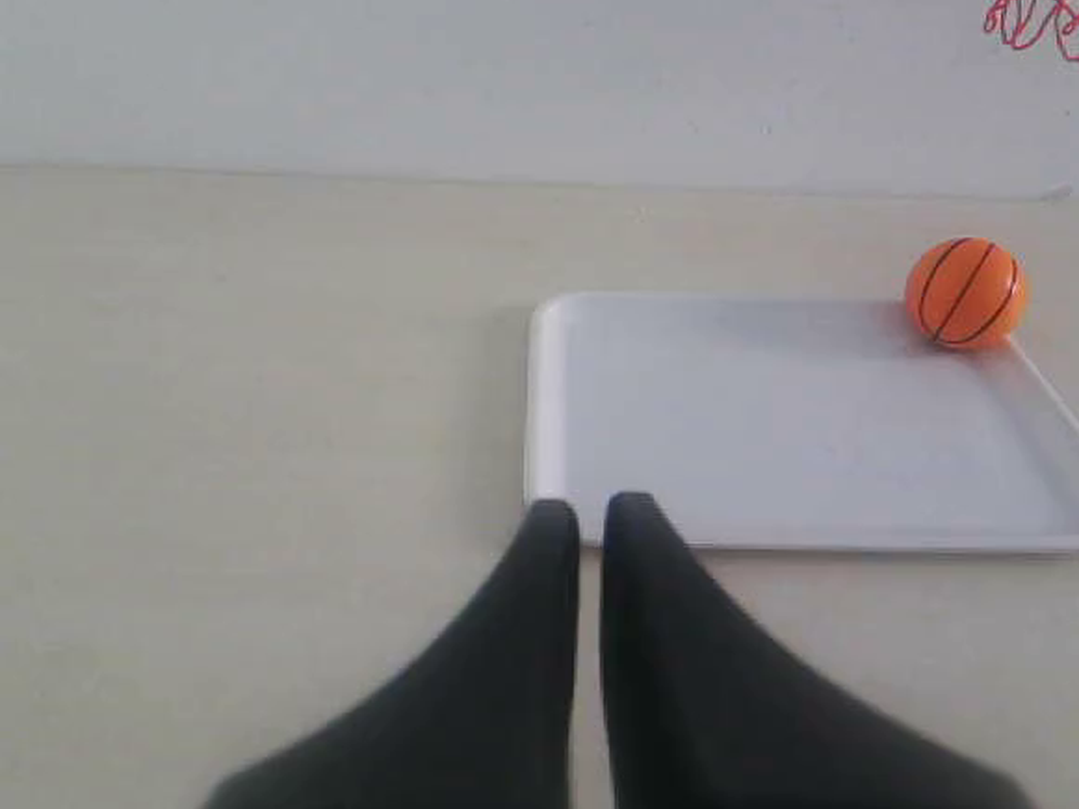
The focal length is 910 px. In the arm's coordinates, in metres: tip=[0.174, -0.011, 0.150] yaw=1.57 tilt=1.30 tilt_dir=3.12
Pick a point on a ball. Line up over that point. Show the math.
Ball: at (966, 290)
Spot straight below the gripper: below the picture
Gap right in the picture ~ 0.202 m
Gap up in the picture ~ 0.326 m
Picture right, in the arm's axes = (cos(yaw), sin(yaw)) = (cos(1.57), sin(1.57)) = (0.001, 1.000)
Picture up, in the arm's axes = (-sin(yaw), cos(yaw)) = (-1.000, 0.001)
Move = gap right * picture right + gap up * picture up = 0.202 * (0.001, 1.000) + 0.326 * (-1.000, 0.001) = (-0.326, 0.202) m
Target = tip + move = (0.174, -0.011) + (-0.326, 0.202) = (-0.152, 0.191) m
Length of the move = sqrt((-0.326)**2 + 0.202**2) = 0.384 m
Lined up already (within 0.02 m)? 0.384 >= 0.02, so no
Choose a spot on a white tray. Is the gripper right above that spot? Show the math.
White tray: at (818, 494)
Spot straight below the gripper: below the picture
Gap right in the picture ~ 0.110 m
Gap up in the picture ~ 0.213 m
Picture right, in the arm's axes = (cos(yaw), sin(yaw)) = (cos(1.57), sin(1.57)) = (0.001, 1.000)
Picture up, in the arm's axes = (-sin(yaw), cos(yaw)) = (-1.000, 0.001)
Move = gap right * picture right + gap up * picture up = 0.110 * (0.001, 1.000) + 0.213 * (-1.000, 0.001) = (-0.213, 0.110) m
Target = tip + move = (0.174, -0.011) + (-0.213, 0.110) = (-0.039, 0.099) m
Length of the move = sqrt((-0.213)**2 + 0.110**2) = 0.240 m
Lined up (within 0.02 m)? 0.240 >= 0.02, so no
